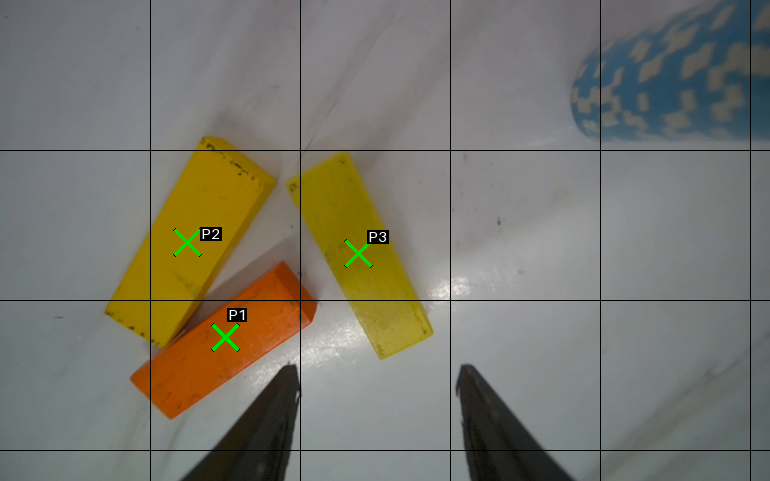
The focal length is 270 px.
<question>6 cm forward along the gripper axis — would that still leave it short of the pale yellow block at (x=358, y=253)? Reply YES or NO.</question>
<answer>NO</answer>
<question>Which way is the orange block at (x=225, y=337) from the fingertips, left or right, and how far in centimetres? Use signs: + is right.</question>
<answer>-7.0</answer>
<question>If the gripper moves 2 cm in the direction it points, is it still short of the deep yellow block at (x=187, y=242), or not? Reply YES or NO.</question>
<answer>YES</answer>
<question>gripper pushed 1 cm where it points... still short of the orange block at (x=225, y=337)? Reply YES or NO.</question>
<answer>YES</answer>
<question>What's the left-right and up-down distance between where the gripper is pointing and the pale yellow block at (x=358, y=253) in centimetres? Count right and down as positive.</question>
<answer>-0.8, -2.9</answer>
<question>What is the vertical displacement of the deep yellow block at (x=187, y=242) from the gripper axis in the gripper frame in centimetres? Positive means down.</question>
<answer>-3.3</answer>
